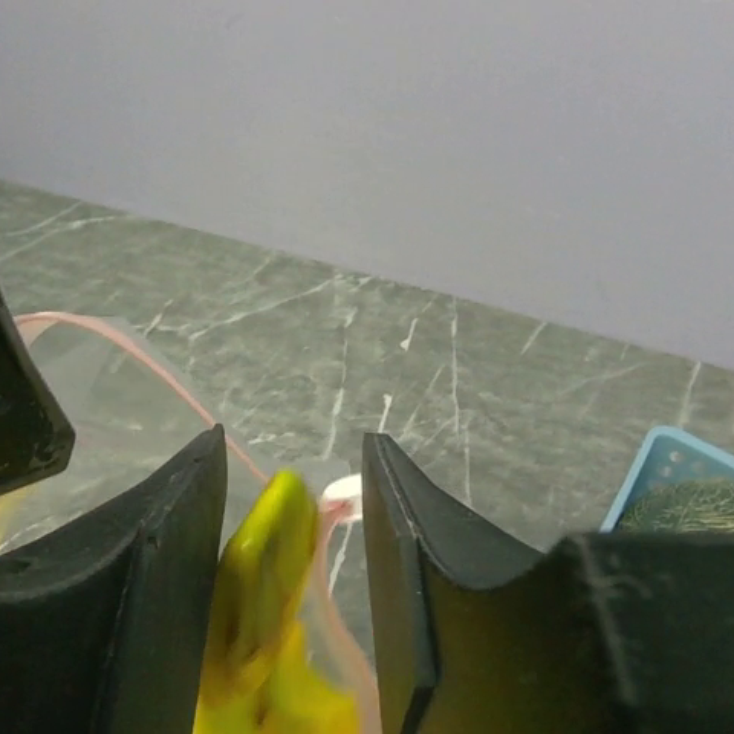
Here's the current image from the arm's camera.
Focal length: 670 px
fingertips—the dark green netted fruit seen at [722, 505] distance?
12.4 inches.
